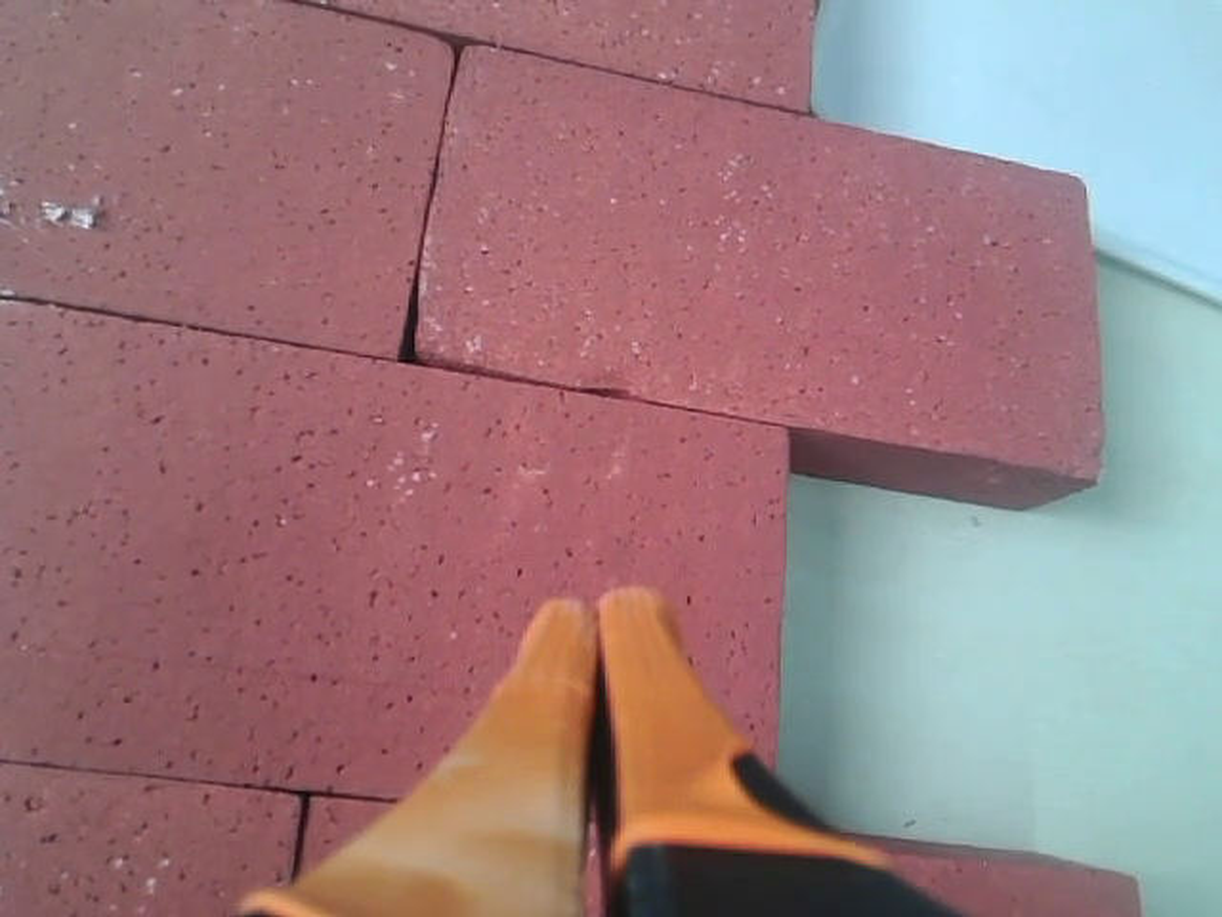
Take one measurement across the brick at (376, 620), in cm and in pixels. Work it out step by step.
Real span: about 11.7 cm
Opposite edges: (358, 793), (403, 373)
Span in pixels = sqrt((403 - 358)^2 + (793 - 373)^2) = 422 px
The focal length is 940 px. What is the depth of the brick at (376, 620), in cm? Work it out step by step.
Depth = focal length * real span / span in pixels = 940 * 11.7 / 422 = 26.1 cm
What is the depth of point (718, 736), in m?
0.084
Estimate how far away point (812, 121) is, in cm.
33.8
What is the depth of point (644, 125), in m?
0.325
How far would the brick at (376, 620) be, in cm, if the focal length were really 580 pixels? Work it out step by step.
Depth = focal length * real span / span in pixels = 580 * 11.7 / 422 = 16.1 cm
